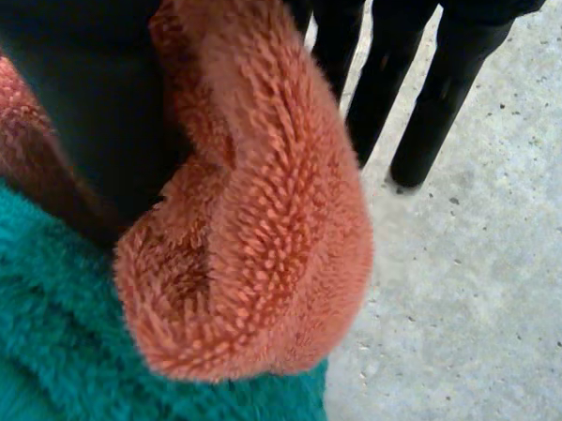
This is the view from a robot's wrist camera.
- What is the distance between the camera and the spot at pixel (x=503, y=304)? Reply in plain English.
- Roughly 0.48 metres.
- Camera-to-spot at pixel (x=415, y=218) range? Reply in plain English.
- It's about 0.50 metres away.
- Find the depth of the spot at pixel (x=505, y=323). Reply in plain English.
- It's roughly 0.48 metres from the lens.
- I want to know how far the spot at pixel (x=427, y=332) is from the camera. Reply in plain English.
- Looks like 0.49 metres.
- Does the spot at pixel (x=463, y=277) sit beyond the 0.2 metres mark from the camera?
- Yep
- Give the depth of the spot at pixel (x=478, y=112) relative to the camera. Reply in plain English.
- The camera is 0.50 metres from the spot at pixel (x=478, y=112).
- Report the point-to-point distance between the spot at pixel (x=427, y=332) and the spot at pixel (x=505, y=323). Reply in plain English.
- My estimate is 0.10 metres.
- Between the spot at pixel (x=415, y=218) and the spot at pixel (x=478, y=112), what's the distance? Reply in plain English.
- Roughly 0.17 metres.
